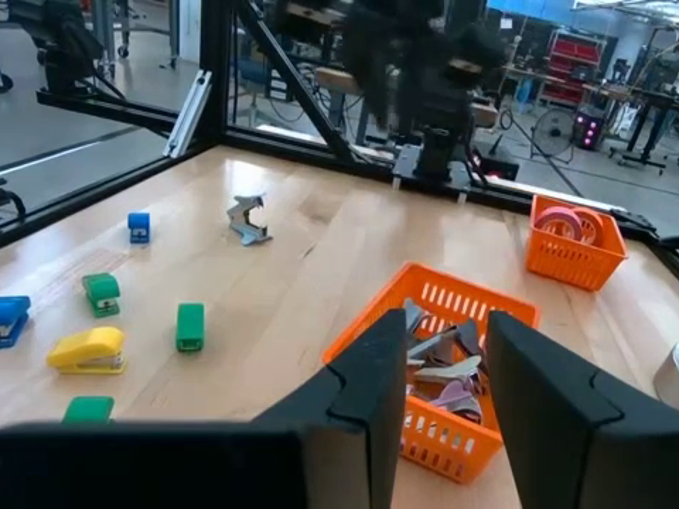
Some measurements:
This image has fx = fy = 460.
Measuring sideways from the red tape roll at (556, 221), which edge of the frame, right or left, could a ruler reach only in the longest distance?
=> left
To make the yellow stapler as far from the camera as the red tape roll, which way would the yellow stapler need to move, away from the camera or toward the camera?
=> away from the camera
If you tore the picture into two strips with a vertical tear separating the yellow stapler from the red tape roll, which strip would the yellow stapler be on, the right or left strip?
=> left
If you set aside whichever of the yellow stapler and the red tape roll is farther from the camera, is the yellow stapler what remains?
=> yes
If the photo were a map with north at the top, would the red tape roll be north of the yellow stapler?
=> yes
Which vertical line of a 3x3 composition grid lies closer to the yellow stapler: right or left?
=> left
